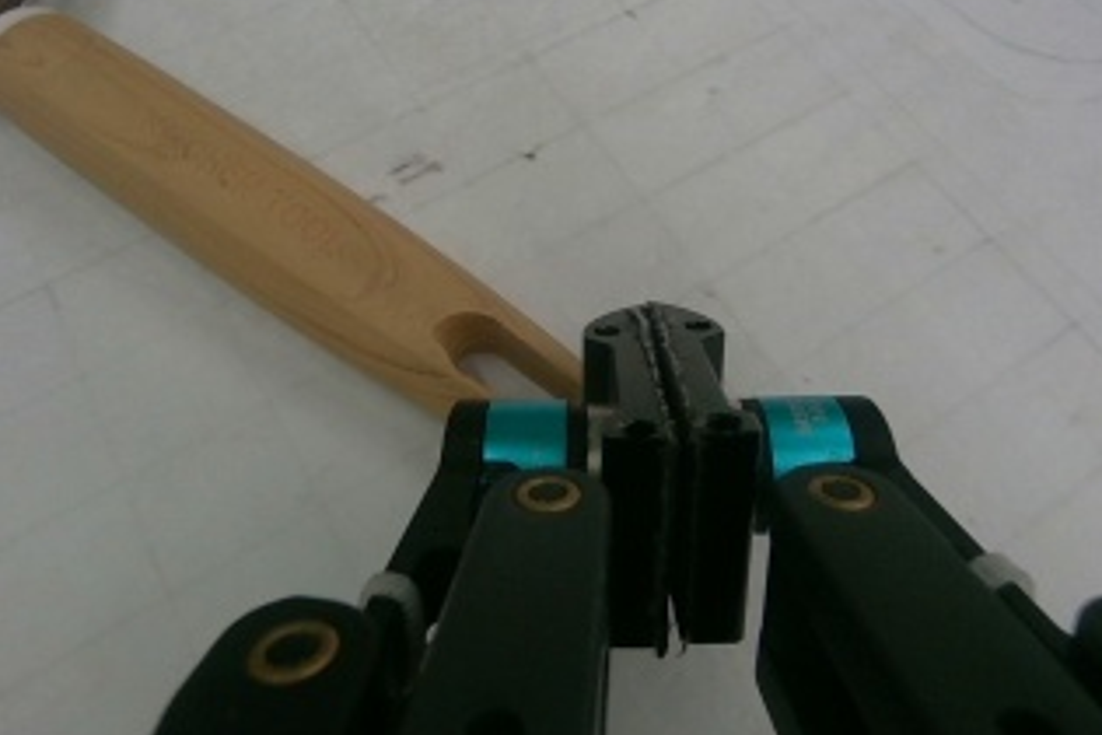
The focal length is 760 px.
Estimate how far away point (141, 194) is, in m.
0.12
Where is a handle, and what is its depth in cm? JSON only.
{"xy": [229, 201], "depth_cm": 11.3}
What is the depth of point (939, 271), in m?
0.13
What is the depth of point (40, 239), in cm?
13.1
